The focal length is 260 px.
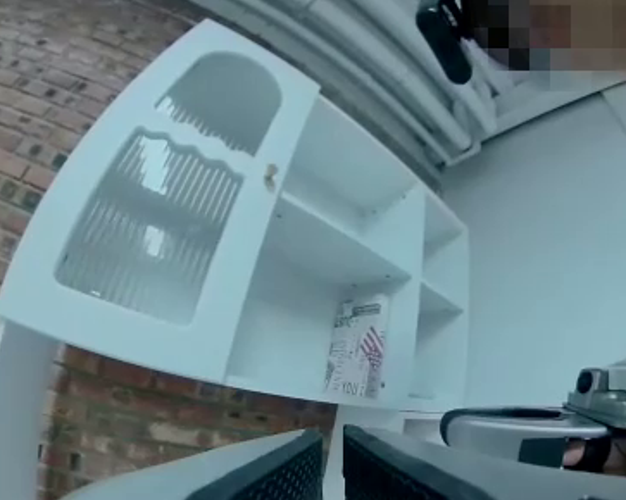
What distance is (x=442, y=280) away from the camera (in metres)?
0.861

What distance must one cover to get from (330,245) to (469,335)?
2.809 ft

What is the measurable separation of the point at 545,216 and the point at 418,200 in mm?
734

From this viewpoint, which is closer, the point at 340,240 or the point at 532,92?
the point at 340,240

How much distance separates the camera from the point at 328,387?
24.67 inches

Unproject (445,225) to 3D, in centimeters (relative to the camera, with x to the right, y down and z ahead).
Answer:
(46.6, -10.0, 87.3)

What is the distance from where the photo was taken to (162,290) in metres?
0.304

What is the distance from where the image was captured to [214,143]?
15.66 inches

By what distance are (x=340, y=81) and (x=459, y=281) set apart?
108.1cm

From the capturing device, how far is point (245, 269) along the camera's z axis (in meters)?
0.364

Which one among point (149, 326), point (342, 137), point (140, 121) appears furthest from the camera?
point (342, 137)

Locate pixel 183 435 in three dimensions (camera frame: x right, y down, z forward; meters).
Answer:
(-0.311, 0.419, 0.481)

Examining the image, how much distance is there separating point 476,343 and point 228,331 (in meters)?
1.061

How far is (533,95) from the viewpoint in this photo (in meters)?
1.099

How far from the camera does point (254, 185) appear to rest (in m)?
0.414

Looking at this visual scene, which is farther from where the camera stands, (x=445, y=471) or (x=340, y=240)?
(x=340, y=240)

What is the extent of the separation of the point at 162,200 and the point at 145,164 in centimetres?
6.2

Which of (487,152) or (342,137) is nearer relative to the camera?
(342,137)

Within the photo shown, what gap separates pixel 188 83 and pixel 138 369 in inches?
22.83

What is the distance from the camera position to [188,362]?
0.930 feet

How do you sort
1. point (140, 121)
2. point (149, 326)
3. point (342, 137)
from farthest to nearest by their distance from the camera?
point (342, 137), point (140, 121), point (149, 326)

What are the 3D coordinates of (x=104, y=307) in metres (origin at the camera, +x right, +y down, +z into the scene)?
(-0.241, 0.057, 0.253)

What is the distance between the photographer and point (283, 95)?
51.8 cm
